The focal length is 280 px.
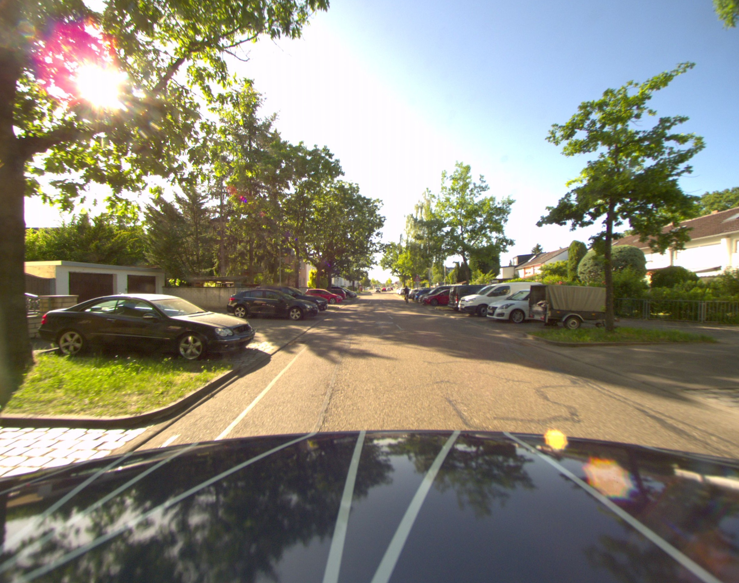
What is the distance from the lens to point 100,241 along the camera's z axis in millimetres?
21624

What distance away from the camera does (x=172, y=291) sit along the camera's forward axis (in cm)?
1851

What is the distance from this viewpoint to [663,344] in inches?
298

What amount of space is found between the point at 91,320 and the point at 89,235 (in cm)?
2191

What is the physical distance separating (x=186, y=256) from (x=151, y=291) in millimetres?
3044

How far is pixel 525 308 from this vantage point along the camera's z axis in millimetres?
12190

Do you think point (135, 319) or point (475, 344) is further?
point (475, 344)

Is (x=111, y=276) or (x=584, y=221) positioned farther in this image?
(x=111, y=276)

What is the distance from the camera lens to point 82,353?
19.5 ft

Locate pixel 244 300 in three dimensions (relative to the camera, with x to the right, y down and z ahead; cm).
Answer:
(-604, 46, 1333)

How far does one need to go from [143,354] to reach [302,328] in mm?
6277

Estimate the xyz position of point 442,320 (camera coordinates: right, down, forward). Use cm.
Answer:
(363, 145, 1393)

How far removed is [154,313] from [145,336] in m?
0.56

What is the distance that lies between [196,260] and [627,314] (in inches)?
998

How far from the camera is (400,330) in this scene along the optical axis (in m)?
10.2

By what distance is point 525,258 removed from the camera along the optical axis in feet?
203

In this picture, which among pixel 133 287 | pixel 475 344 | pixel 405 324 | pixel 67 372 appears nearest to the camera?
pixel 67 372

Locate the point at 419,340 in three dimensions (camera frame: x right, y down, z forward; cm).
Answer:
(151, 150, 851)

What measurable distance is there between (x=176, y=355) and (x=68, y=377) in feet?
5.20

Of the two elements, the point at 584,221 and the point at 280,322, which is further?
the point at 280,322

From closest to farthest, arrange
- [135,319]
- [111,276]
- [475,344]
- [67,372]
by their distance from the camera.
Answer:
[67,372], [135,319], [475,344], [111,276]

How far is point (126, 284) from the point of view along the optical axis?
15.8 meters

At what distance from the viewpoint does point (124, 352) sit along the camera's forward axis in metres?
5.89
